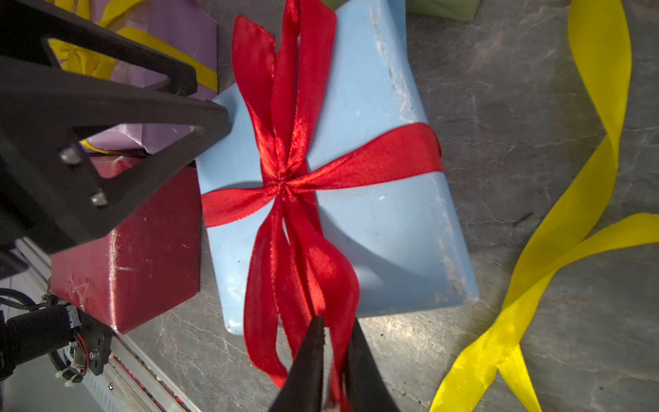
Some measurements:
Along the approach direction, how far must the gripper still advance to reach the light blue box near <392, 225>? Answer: around 0.5 inches
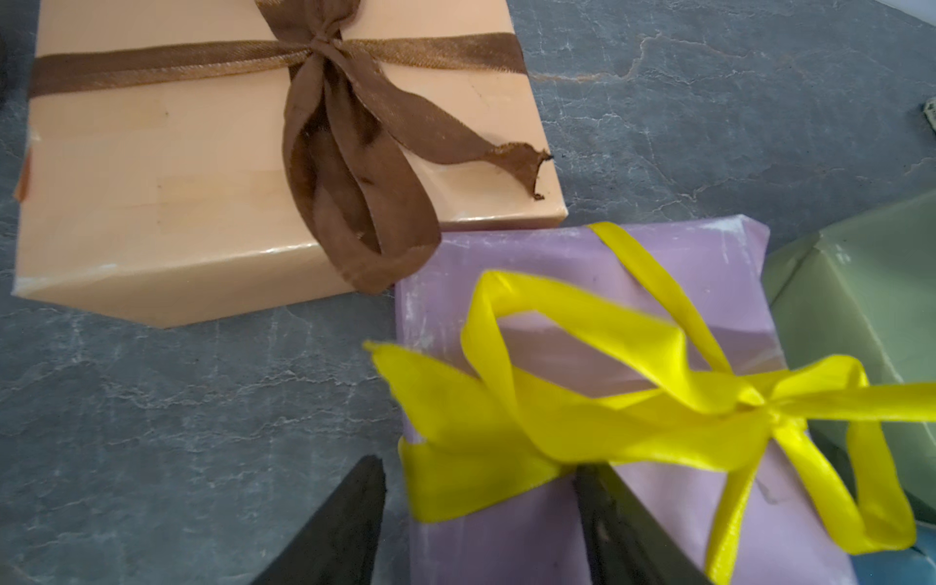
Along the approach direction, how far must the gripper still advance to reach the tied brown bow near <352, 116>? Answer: around 2.5 inches
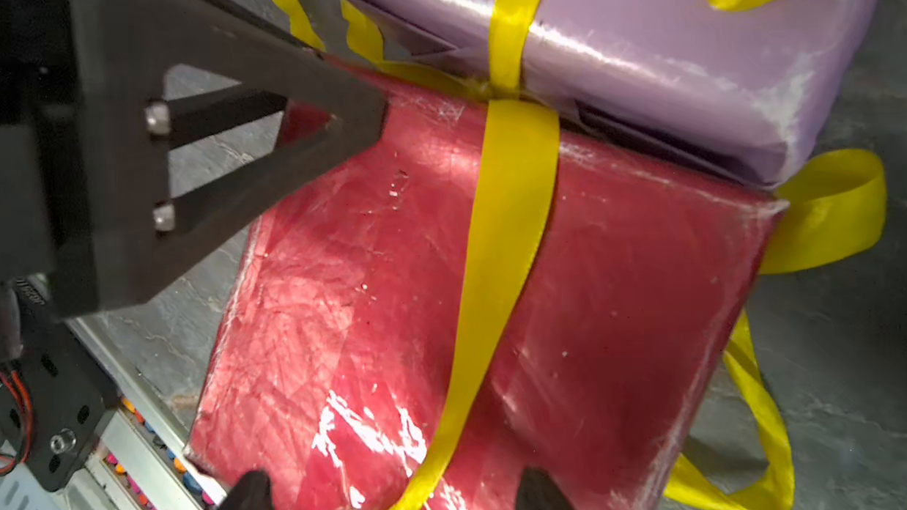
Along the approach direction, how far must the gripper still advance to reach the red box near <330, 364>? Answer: around 2.1 inches
